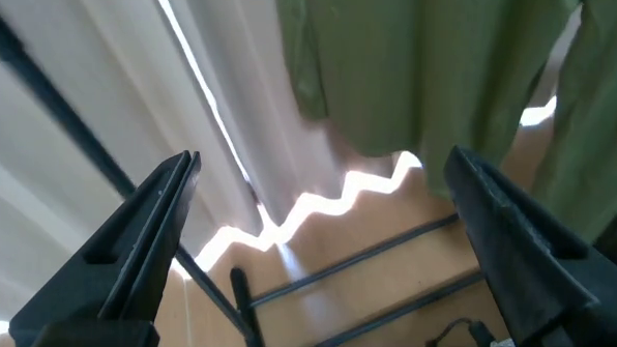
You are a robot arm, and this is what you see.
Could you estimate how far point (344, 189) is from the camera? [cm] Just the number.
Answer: 93.6
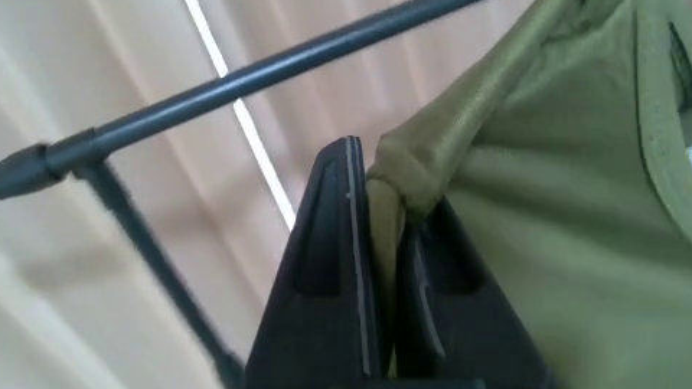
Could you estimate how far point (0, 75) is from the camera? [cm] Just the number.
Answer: 48.3
